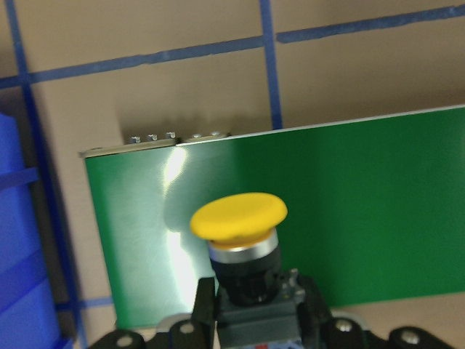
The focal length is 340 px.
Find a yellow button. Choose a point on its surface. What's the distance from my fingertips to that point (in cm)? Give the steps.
Where the fingertips would meet: pixel (260, 296), depth ≈ 16.0 cm
Yellow button: pixel (241, 219), depth ≈ 13.7 cm
Forward = object depth − fingertip depth = 13.7 − 16.0 = -2.3 cm
Right of the fingertips ≈ -1.0 cm
Down from the fingertips ≈ -4.0 cm
Total distance = √(forward² + right² + down²) = √((-2.3)² + (-1.0)² + (-4.0)²) = 4.7 cm
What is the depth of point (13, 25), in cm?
32.2
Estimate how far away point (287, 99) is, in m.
0.324
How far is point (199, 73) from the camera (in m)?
0.323
